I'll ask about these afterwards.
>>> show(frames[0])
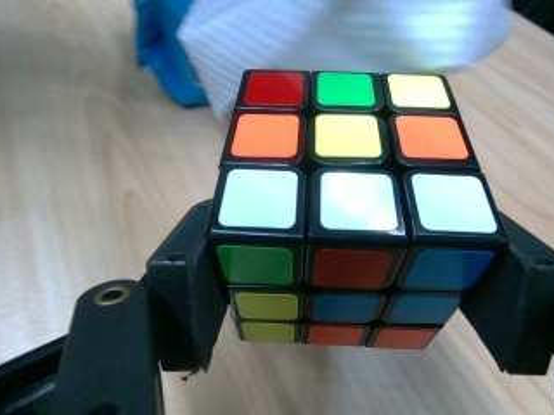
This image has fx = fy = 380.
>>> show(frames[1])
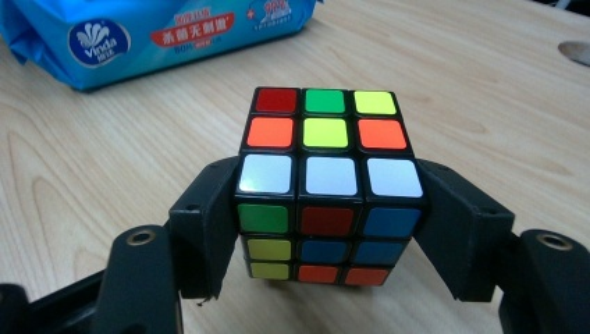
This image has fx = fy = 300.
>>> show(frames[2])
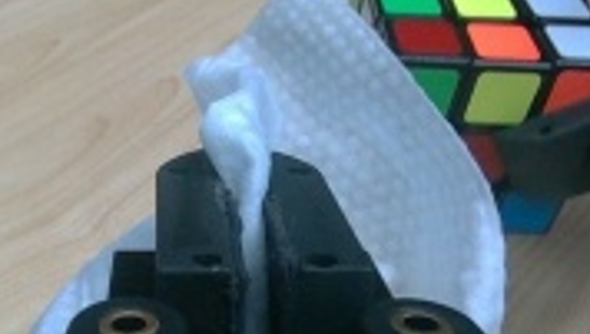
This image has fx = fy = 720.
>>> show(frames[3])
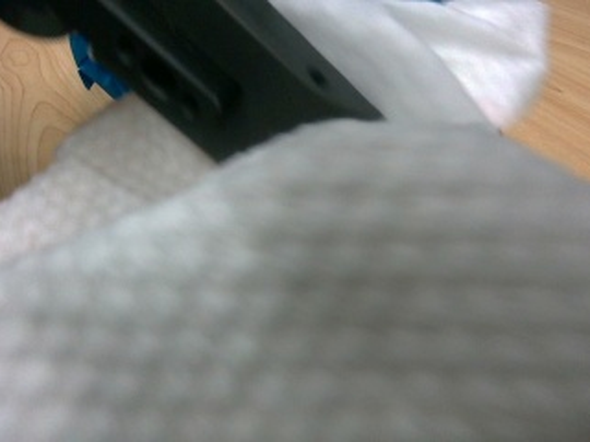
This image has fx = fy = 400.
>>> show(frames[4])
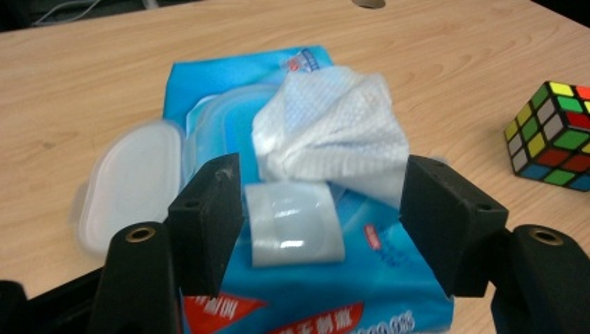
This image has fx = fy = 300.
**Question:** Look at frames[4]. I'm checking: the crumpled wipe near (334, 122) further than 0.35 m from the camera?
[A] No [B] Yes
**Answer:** A

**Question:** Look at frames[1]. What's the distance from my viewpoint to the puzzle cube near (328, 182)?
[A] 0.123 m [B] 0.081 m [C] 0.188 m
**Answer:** B

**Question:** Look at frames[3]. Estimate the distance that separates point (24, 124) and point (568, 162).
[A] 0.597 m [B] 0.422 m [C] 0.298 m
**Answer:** C

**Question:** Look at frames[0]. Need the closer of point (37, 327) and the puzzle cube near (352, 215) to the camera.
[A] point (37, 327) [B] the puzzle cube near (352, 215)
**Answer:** B

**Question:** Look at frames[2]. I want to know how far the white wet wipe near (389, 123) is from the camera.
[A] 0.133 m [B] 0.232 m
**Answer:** A

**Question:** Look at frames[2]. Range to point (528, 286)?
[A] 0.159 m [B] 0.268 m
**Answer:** B

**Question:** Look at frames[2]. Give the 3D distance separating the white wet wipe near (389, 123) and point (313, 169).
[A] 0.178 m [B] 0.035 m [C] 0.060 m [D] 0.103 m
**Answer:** B

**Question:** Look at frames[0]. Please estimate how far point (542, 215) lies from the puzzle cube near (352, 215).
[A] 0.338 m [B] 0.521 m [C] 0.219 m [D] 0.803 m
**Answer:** C

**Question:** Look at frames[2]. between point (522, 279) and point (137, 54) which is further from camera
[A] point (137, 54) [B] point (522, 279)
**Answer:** A

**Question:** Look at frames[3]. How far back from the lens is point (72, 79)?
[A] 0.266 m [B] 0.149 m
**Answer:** A

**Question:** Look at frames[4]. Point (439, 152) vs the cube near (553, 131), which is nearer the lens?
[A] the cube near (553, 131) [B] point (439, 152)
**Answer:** A

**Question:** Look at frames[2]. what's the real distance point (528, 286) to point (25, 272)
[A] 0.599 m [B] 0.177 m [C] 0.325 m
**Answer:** B

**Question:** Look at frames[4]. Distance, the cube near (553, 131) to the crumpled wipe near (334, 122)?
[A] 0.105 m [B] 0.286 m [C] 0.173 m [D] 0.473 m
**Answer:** C

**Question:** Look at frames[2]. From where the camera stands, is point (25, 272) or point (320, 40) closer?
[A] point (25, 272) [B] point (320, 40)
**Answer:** B

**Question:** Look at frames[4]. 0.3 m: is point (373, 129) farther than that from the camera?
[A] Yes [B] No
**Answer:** B

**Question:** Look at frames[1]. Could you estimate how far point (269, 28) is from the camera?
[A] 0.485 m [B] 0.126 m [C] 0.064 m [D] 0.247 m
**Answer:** D

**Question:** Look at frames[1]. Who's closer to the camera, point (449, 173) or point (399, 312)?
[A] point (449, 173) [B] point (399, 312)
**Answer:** A

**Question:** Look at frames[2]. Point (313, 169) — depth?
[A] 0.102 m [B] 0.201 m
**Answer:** A

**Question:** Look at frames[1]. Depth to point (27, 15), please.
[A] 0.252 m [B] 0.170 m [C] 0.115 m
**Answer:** B

